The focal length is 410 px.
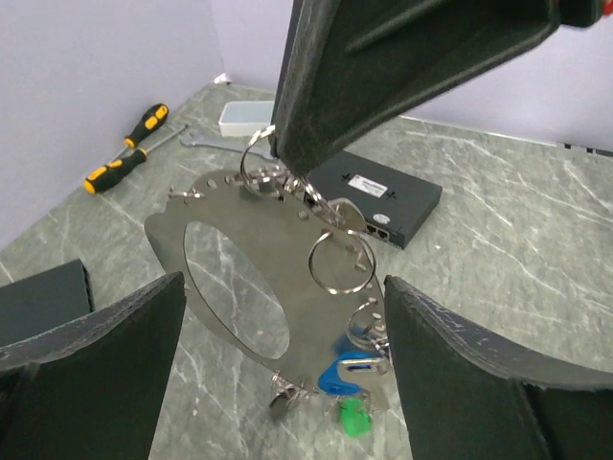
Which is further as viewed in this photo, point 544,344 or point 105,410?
point 544,344

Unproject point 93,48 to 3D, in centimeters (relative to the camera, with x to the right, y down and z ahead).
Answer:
(-29.1, -24.8, 55.8)

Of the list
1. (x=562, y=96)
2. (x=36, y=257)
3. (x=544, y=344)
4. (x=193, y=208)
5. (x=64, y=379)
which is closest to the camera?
(x=64, y=379)

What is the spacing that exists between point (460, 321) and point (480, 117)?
66.4cm

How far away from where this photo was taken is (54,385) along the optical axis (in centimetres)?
6.9

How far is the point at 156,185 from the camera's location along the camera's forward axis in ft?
1.912

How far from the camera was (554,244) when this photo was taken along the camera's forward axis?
47.3 cm

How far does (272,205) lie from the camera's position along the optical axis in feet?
0.465

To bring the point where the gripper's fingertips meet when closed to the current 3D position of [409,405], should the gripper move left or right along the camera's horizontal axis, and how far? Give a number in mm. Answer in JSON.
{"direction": "right", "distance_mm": 37}

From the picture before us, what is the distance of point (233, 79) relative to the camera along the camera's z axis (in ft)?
2.745

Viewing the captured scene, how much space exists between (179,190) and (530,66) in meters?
0.532

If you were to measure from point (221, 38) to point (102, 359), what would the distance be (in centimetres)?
80.8

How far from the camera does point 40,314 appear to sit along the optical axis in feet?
1.340

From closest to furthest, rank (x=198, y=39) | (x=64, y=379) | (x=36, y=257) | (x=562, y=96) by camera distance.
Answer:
(x=64, y=379), (x=36, y=257), (x=562, y=96), (x=198, y=39)

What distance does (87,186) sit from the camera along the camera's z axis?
55.4cm

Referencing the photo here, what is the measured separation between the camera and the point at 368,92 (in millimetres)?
114

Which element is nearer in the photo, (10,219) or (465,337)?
(465,337)

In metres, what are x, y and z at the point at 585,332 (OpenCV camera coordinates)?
(0.268, 0.098, 0.396)

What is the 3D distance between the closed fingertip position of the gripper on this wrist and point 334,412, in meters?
0.250

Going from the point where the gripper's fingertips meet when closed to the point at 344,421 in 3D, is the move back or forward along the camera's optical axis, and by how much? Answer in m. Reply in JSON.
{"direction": "forward", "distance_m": 0.194}

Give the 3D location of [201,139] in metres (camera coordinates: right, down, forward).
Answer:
(-0.166, -0.144, 0.654)

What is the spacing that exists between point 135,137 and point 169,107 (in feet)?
0.345

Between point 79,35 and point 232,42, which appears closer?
point 79,35

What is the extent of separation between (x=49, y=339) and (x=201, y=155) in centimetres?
56.8

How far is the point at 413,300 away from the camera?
0.114 m

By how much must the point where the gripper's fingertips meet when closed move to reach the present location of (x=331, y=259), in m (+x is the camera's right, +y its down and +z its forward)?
(0.017, -0.008, 0.001)

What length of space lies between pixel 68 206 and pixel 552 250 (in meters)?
0.612
